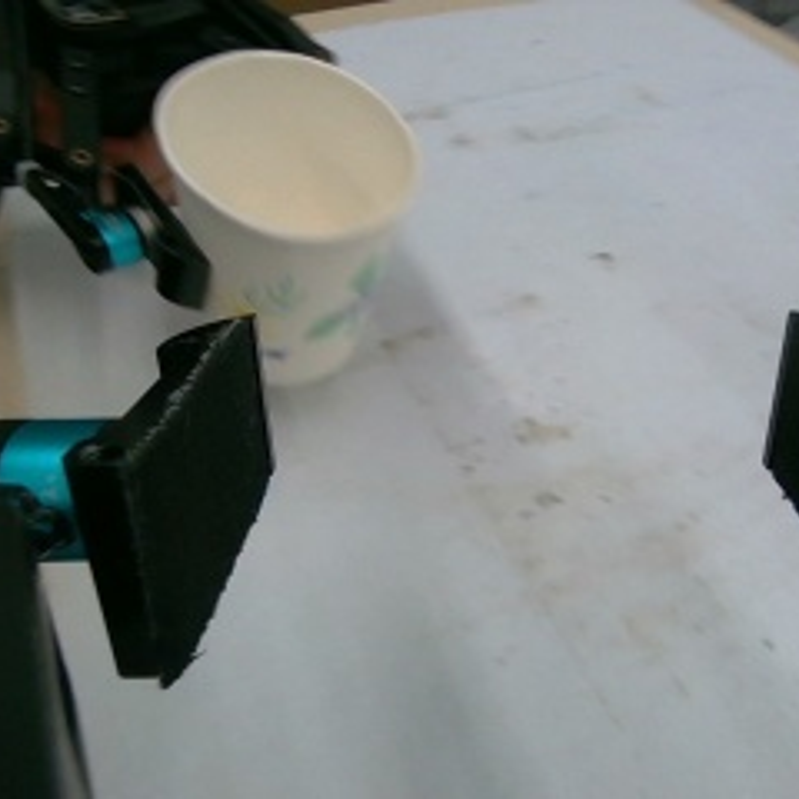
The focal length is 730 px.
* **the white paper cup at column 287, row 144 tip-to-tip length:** 10.2 cm.
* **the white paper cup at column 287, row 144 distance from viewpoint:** 22.2 cm.
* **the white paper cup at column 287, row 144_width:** 6.7 cm.
